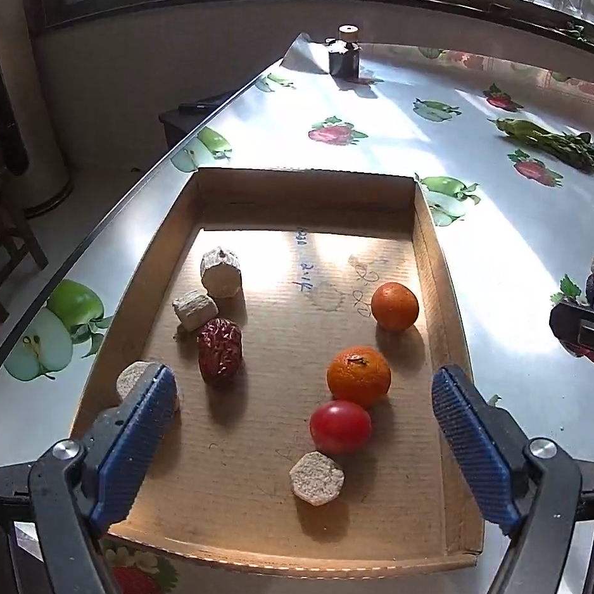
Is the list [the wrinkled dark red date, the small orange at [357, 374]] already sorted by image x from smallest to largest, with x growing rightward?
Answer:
yes
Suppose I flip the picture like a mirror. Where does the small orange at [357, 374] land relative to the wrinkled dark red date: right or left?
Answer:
left
